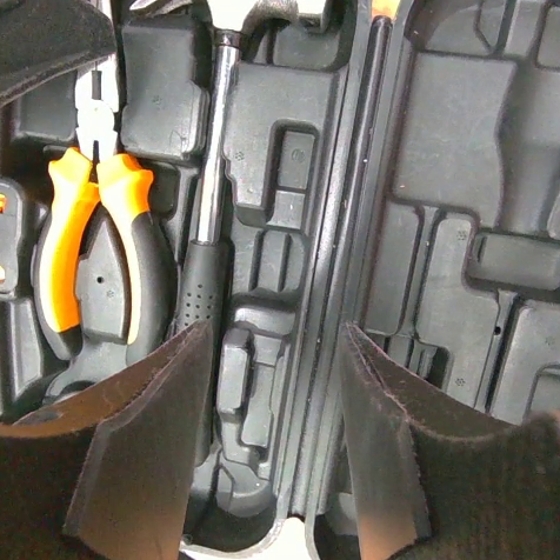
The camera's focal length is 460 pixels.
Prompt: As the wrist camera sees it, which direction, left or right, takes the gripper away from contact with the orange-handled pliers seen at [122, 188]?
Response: right

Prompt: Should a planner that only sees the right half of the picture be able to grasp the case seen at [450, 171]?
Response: yes

